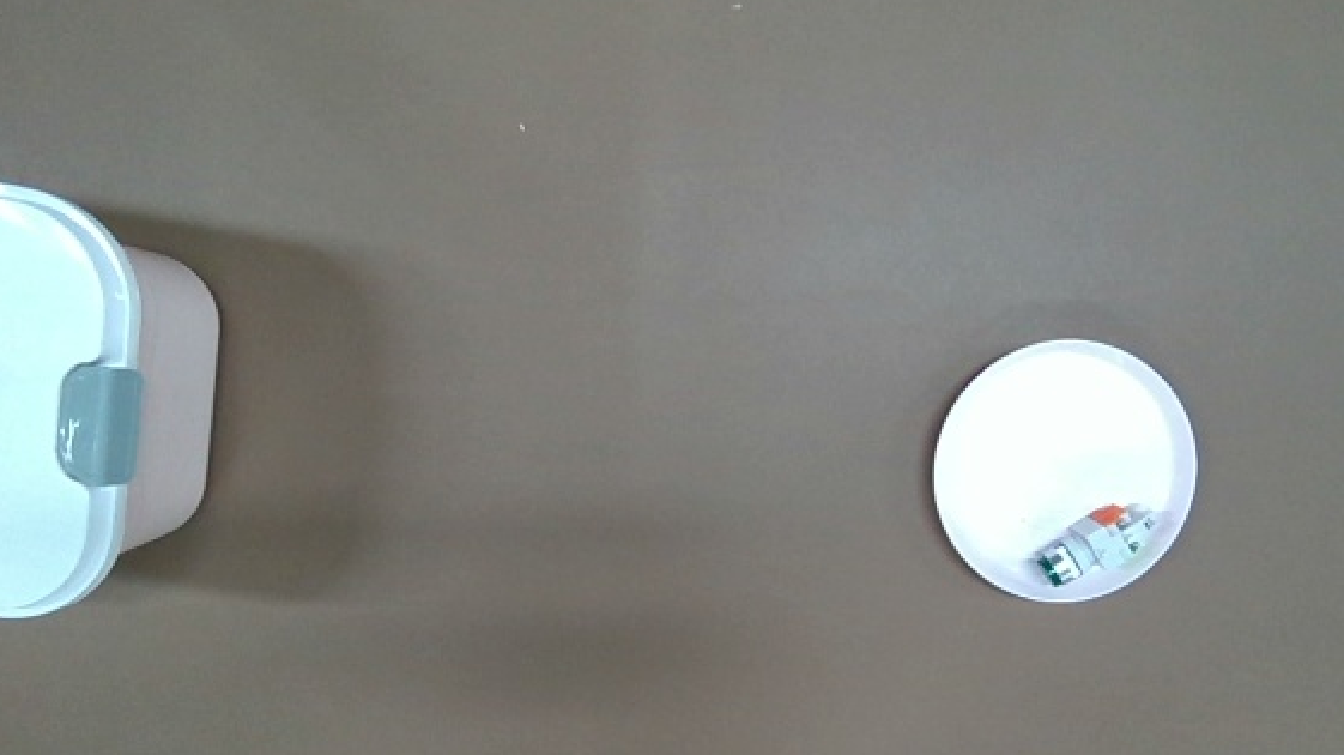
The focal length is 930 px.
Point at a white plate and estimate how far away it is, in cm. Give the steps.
Location: (1067, 430)
Edge pixels: (935, 470), (1196, 470)
Apparent size = 1196 - 935 = 261 px
Physical size ~ 18.4 cm
Depth = focal length * physical size / apparent size = 930 * 18.4 / 261 = 65.6 cm
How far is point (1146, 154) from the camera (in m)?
0.636
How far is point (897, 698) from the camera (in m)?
0.682
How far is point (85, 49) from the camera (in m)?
0.626
